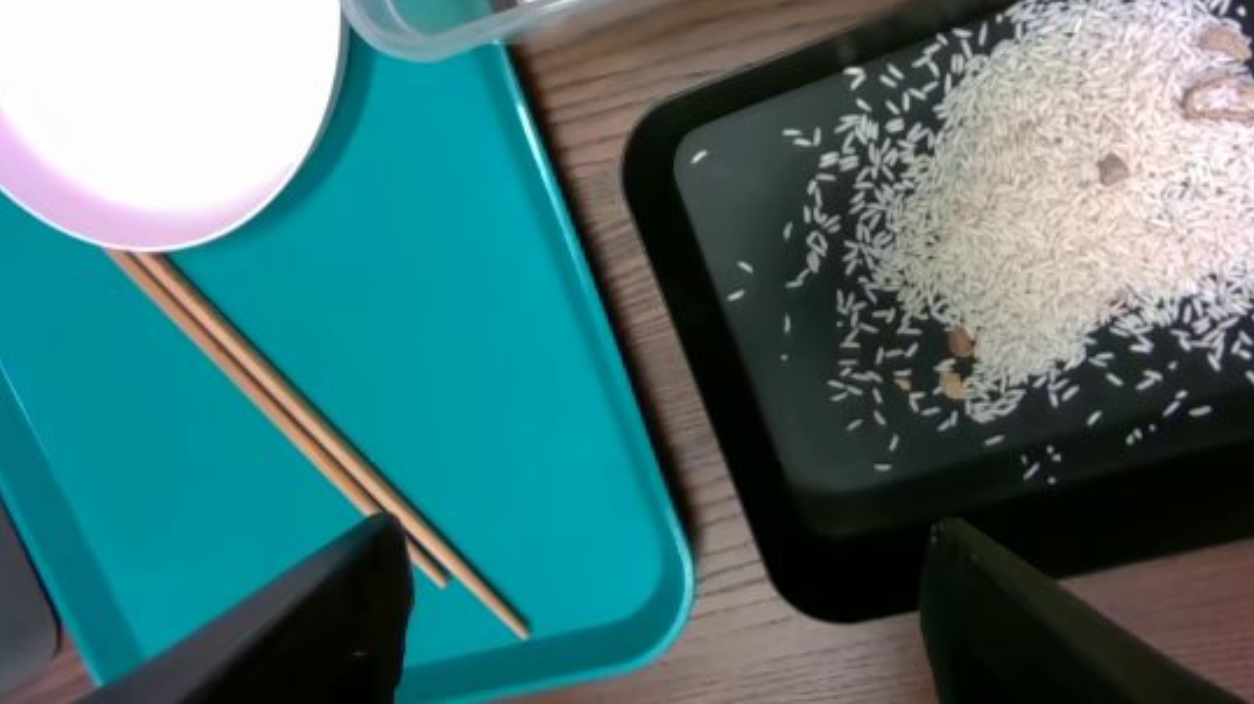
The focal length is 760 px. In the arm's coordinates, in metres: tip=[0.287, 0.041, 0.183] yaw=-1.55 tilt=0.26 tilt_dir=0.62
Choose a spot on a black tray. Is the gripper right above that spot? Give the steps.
Black tray: at (1220, 481)
Where the gripper would land: (741, 266)
Offset right in the image ≈ 0.168 m
Offset up in the image ≈ -0.069 m
Image right, in the arm's axes = (cos(yaw), sin(yaw)) = (cos(-1.55), sin(-1.55)) = (0.021, -1.000)
Image up, in the arm's axes = (-sin(yaw), cos(yaw)) = (1.000, 0.021)
Move = offset right × image right + offset up × image up = 0.168 × (0.021, -1.000) + (-0.069) × (1.000, 0.021) = (-0.065, -0.169) m
Target = tip + move = (0.287, 0.041) + (-0.065, -0.169) = (0.222, -0.128) m
Length of the move = √((-0.065)² + (-0.169)²) = 0.181 m
Lined up (within 0.02 m)? 0.181 ≥ 0.02, so no
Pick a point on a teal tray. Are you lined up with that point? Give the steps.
Teal tray: at (402, 283)
Where the gripper would land: (741, 266)
Offset right in the image ≈ -0.135 m
Offset up in the image ≈ -0.012 m
Image right, in the arm's axes = (cos(yaw), sin(yaw)) = (cos(-1.55), sin(-1.55)) = (0.021, -1.000)
Image up, in the arm's axes = (-sin(yaw), cos(yaw)) = (1.000, 0.021)
Move = offset right × image right + offset up × image up = -0.135 × (0.021, -1.000) + (-0.012) × (1.000, 0.021) = (-0.015, 0.135) m
Target = tip + move = (0.287, 0.041) + (-0.015, 0.135) = (0.272, 0.176) m
Length of the move = √((-0.015)² + 0.135²) = 0.136 m
Lined up (within 0.02 m)? 0.136 ≥ 0.02, so no
